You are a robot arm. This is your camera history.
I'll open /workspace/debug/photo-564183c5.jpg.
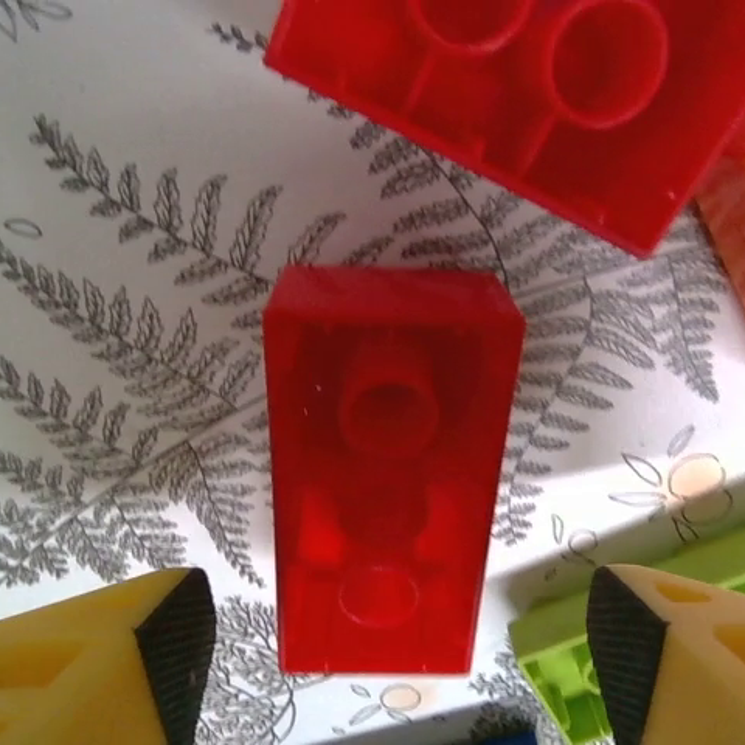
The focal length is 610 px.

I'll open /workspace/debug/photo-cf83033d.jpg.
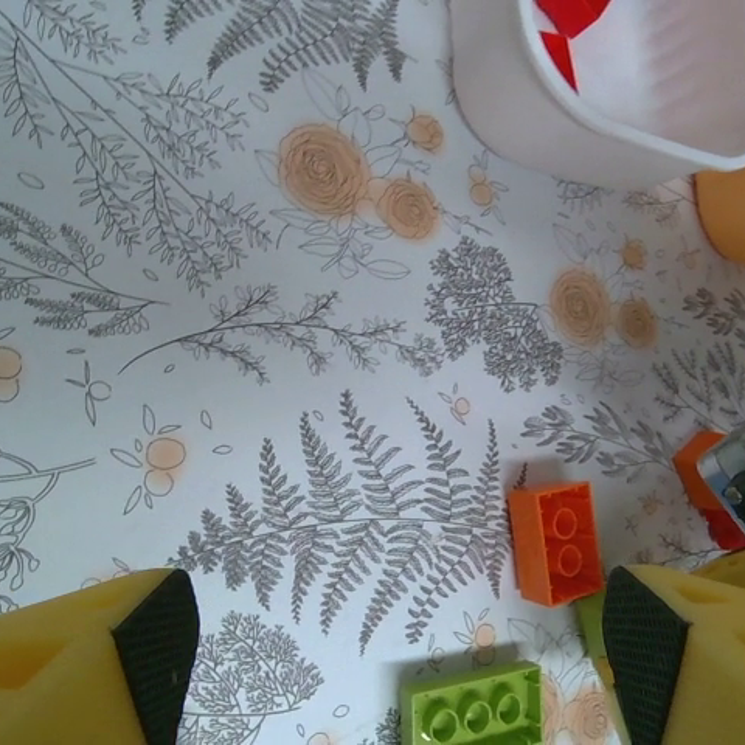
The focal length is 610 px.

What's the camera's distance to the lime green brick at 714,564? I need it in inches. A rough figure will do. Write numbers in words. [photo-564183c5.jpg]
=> Four inches
